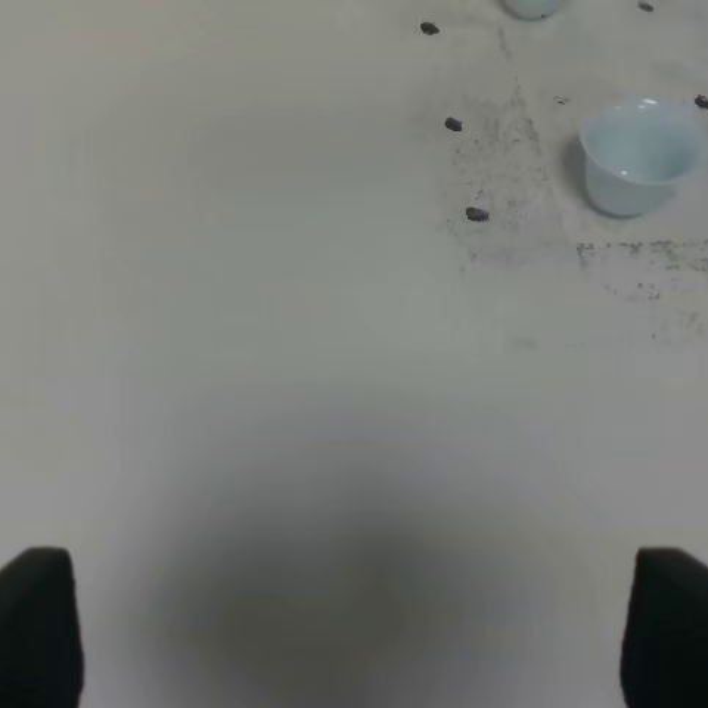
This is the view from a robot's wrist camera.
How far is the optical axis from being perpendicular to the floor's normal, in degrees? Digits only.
57

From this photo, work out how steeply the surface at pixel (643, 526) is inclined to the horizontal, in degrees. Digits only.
0

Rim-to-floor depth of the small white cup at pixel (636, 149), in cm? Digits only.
2.8

